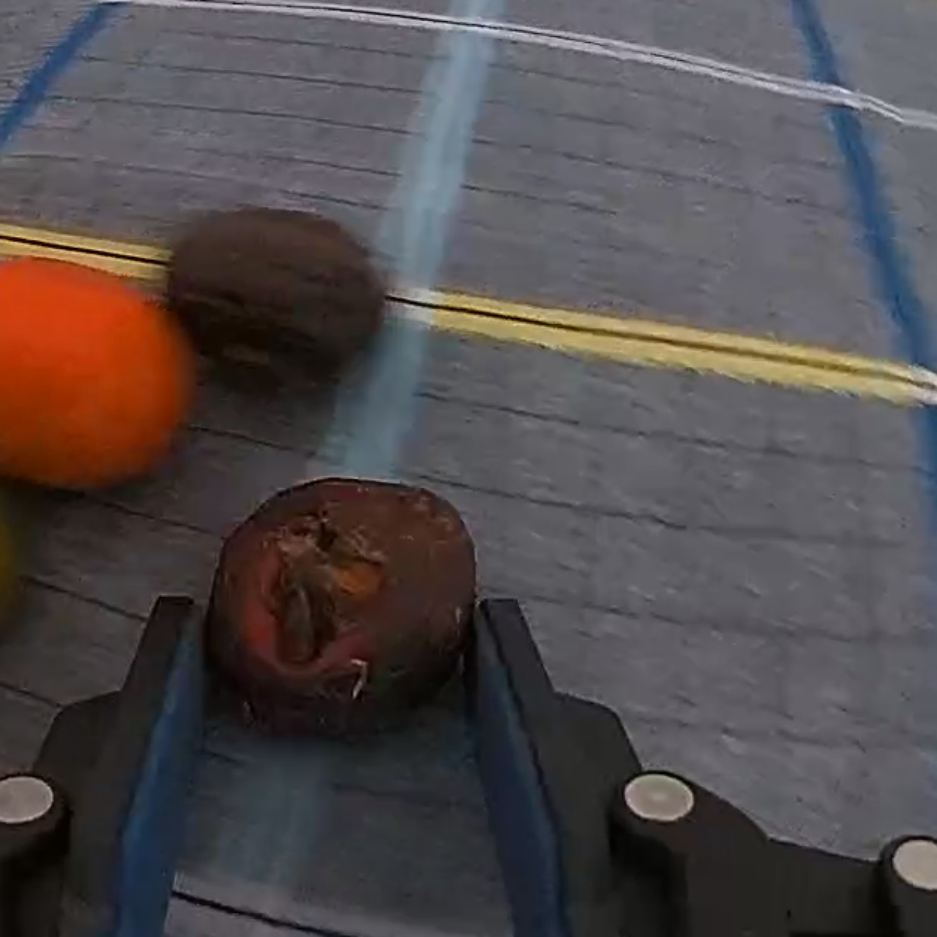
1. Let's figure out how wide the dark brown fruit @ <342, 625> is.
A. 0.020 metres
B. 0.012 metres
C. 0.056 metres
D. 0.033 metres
D
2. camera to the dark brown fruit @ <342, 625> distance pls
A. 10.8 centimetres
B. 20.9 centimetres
A
